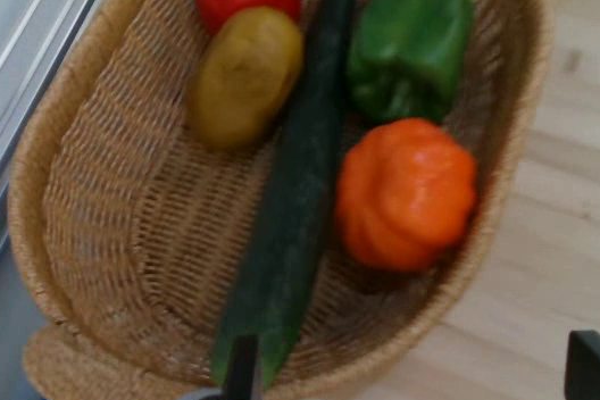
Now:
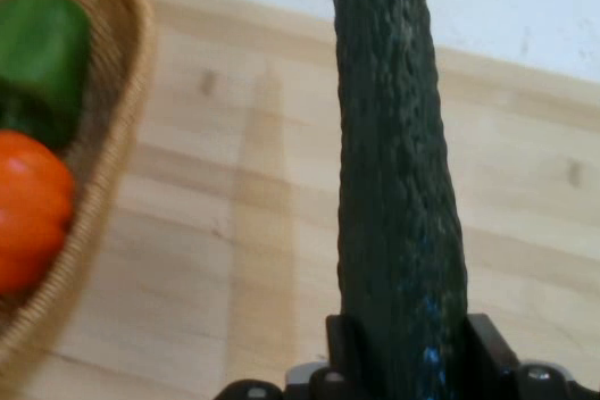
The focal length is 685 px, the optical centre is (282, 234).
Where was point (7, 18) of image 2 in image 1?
[412, 1]
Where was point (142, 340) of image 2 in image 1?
[510, 314]
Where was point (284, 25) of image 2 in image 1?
out of view
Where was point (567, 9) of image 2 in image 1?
out of view
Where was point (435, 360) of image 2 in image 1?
out of view
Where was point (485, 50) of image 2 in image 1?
out of view
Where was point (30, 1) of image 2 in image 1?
out of view
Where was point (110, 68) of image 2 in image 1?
[488, 50]
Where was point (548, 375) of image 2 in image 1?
out of view
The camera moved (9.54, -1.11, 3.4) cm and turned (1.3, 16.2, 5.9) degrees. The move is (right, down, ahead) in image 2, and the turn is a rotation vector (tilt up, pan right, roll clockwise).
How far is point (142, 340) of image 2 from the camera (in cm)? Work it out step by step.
Same point in image 1: (510, 314)
Lens distortion: small
Corrected for the turn = (510, 314) rotated by (-1.3, -16.2, -5.9) degrees = (316, 312)
Parallax in x = 316 − 142 = 174 px
Pixels from centre = 316 − 282 = 34 px
Depth = (focal length × move right − pixels from centre × move ahead) ÷ parallax = (685 × 9.54 − 34 × 3.4) ÷ 174 = (6534.9 − 115.6) ÷ 174 = 6419.3 ÷ 174 = 36.9 cm
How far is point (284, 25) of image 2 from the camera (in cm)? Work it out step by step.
Same point in image 1: out of view, so can't triangulate
Estimated depth ≈ 46.3 cm
